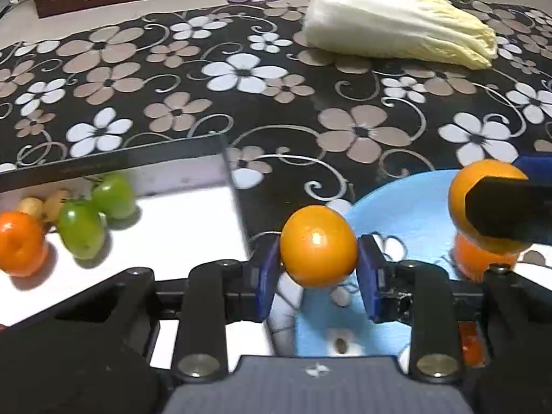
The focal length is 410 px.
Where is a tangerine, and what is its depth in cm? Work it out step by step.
Pixel: (318, 244)
Edges: (318, 205), (318, 287)
Span in the image = 287 - 205 = 82 px
Real span: about 3.1 cm
Depth = focal length * real span / span in the image = 410 * 3.1 / 82 = 15.5 cm
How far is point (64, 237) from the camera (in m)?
0.194
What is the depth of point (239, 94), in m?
0.342
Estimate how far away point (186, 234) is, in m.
0.233
